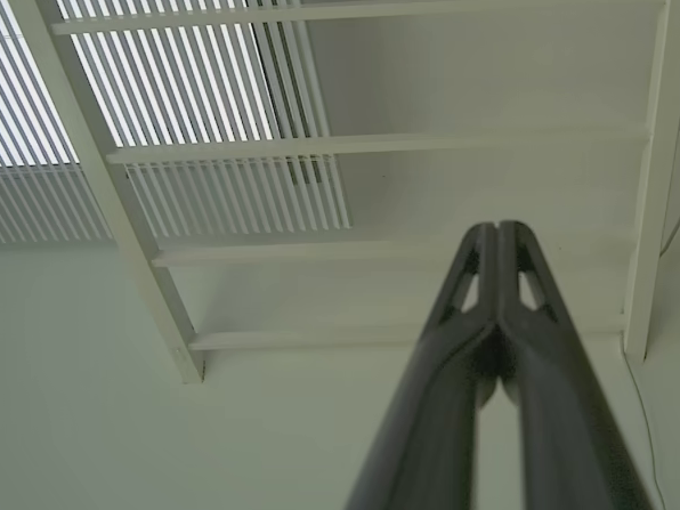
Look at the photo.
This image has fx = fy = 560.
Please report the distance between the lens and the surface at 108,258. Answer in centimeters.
133.6 centimetres
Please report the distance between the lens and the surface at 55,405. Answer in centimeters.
128.0 centimetres
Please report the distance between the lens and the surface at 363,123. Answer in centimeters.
105.5 centimetres
